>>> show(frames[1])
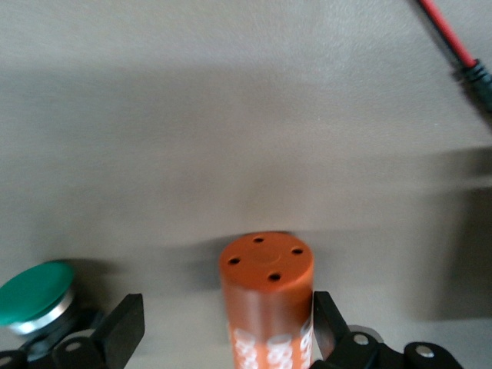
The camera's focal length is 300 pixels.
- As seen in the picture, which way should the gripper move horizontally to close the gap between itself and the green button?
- left
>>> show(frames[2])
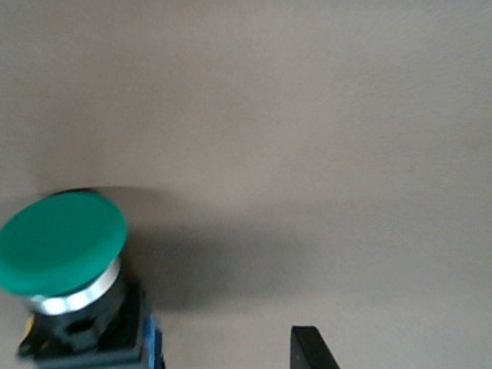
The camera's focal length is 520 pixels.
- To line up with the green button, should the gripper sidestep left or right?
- left
